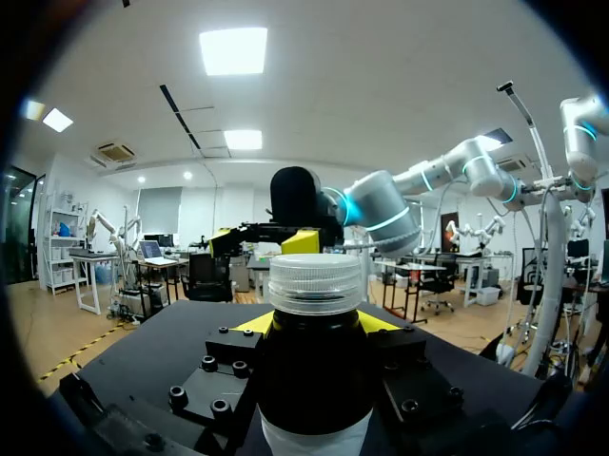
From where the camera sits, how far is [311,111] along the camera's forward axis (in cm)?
193.7

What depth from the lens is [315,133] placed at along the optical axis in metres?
2.394

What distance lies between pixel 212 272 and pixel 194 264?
21.5 centimetres

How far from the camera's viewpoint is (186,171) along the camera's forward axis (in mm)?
3101

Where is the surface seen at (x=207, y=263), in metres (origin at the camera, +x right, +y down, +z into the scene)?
(-1.027, 0.292, 1.821)

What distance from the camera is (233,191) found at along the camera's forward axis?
3921 mm

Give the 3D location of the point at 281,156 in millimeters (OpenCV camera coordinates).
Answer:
(-474, -1260, 3052)

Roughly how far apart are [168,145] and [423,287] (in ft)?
14.160

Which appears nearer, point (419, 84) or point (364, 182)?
point (364, 182)

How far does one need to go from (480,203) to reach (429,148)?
9.777ft

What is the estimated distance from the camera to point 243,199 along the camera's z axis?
12.912 ft

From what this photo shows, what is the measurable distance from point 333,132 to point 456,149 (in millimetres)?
2168

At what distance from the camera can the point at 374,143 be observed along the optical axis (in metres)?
2.577

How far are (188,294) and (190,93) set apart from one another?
2049 millimetres

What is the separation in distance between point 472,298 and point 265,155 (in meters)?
4.350

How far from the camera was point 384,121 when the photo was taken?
6.631 ft

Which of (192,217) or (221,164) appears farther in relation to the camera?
(192,217)

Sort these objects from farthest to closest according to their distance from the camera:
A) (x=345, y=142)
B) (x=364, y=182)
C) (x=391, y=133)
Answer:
1. (x=345, y=142)
2. (x=391, y=133)
3. (x=364, y=182)

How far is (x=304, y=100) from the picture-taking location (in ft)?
5.718

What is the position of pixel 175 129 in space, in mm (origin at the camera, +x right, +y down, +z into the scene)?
(-1764, -1373, 1933)

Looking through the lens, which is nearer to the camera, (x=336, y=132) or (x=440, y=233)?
(x=336, y=132)

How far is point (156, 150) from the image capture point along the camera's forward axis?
230.4 centimetres

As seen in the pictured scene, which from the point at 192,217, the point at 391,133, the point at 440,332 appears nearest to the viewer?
the point at 440,332
